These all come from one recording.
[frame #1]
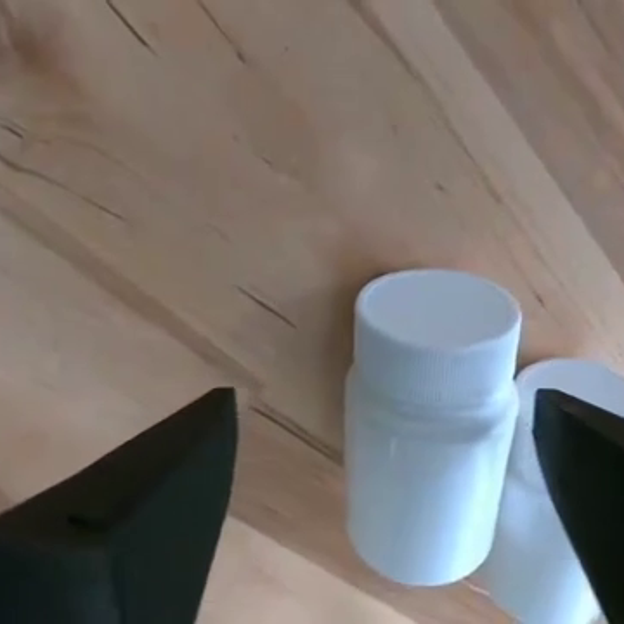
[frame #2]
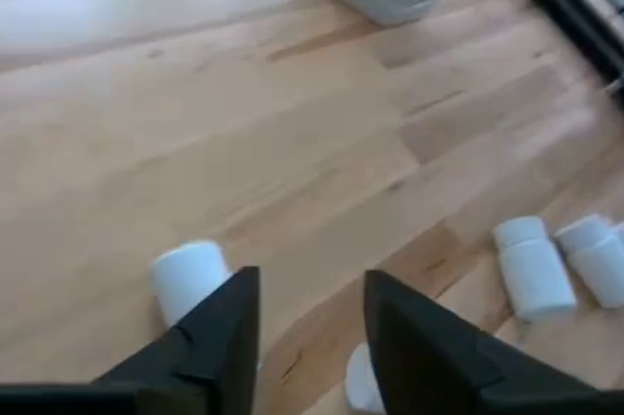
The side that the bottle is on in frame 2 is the right.
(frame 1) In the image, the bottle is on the right.
